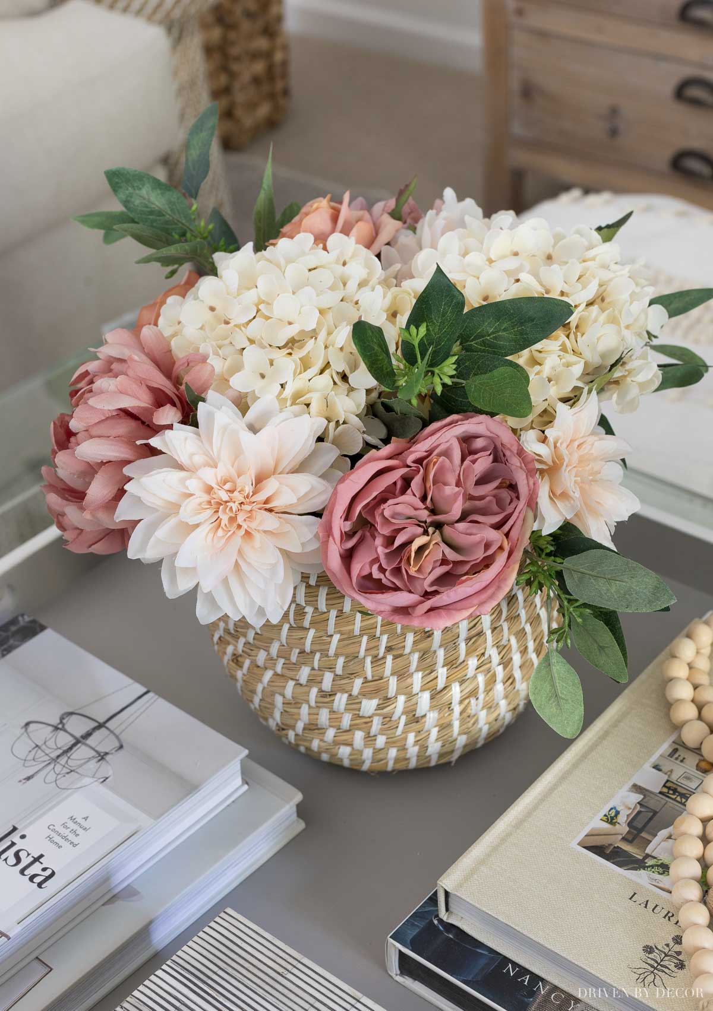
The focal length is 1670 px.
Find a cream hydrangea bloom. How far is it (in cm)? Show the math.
Pixel: (549, 275)
Edge pixels: (424, 216), (658, 374)
Apparent size = sqrt((658 - 424)^2 + (374 - 216)^2) = 282 px
Real size ≈ 17.5 cm
Depth = focal length * real size / apparent size = 1670 * 17.5 / 282 = 103.6 cm
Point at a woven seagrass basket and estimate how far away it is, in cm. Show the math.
Pixel: (383, 680)
Edge pixels: (229, 674), (529, 680)
Apparent size = sqrt((529 - 229)^2 + (680 - 674)^2) = 300 px
Real size ≈ 19.5 cm
Depth = focal length * real size / apparent size = 1670 * 19.5 / 300 = 108.5 cm
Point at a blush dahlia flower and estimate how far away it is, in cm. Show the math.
Pixel: (232, 507)
Edge pixels: (199, 621), (276, 401)
Apparent size = sqrt((276 - 199)^2 + (621 - 401)^2) = 233 px
Real size ≈ 13.3 cm
Depth = focal length * real size / apparent size = 1670 * 13.3 / 233 = 95.3 cm
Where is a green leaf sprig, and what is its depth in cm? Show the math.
Pixel: (459, 354)
Edge pixels: (370, 372), (568, 317)
Apparent size = sqrt((568 - 370)^2 + (372 - 317)^2) = 205 px
Real size ≈ 12.0 cm
Depth = focal length * real size / apparent size = 1670 * 12.0 / 205 = 97.8 cm
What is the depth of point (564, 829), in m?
1.085
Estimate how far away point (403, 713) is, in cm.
108.8
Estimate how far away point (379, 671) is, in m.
1.056
